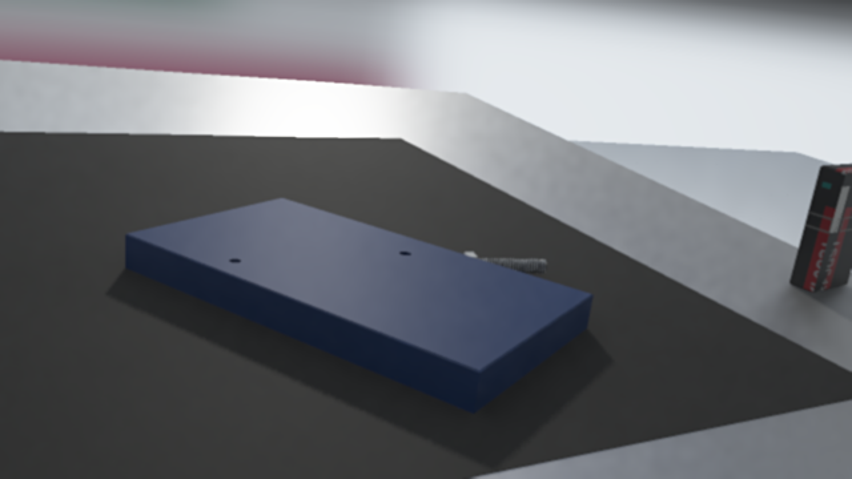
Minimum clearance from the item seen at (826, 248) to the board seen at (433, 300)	13.1 cm
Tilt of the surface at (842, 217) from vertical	0°
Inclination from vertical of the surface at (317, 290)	90°
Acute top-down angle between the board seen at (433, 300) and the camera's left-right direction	33°
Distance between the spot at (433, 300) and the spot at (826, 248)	19.2 cm
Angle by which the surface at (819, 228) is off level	90°
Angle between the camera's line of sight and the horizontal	18°
